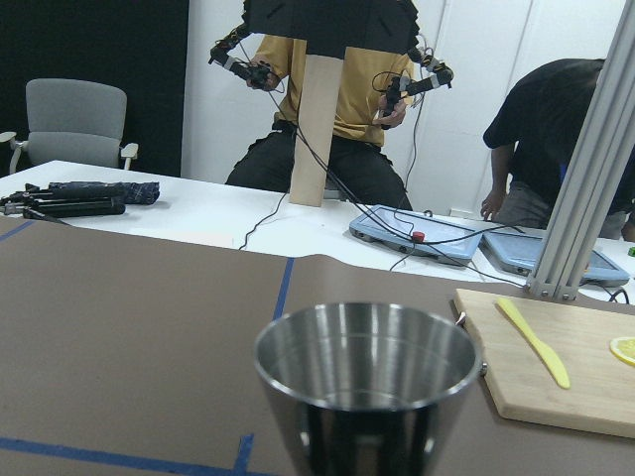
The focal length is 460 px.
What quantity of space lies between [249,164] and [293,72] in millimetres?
408

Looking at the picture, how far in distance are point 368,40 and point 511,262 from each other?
63.6 cm

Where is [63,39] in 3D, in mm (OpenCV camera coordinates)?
(-1206, -957, 2180)

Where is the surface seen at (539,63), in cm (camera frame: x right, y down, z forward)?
(113.1, -90.4, 235.4)

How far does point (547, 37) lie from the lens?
230.4 centimetres

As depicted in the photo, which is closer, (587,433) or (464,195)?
(587,433)

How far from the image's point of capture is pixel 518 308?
0.612 metres

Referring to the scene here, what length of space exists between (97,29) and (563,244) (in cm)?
229.0

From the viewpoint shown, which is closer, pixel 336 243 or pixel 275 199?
pixel 336 243

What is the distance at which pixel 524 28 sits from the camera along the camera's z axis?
7.522 ft

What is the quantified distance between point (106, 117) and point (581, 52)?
94.23 inches

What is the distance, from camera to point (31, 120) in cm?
217.5

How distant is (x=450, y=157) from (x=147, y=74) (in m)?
1.633

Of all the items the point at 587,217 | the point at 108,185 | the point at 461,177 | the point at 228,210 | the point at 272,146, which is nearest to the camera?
the point at 587,217

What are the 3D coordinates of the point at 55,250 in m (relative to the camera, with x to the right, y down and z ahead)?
(-0.360, 0.014, 0.630)

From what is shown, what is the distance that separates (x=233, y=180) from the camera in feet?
4.812

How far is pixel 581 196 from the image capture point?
0.630 meters

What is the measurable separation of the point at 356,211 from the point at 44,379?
999 millimetres

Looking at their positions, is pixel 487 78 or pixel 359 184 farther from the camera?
pixel 487 78

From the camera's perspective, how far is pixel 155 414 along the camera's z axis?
384mm

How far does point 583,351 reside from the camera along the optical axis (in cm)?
53.5

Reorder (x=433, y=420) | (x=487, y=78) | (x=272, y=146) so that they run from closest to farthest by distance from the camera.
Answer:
(x=433, y=420), (x=272, y=146), (x=487, y=78)

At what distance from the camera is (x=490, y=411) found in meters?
0.443
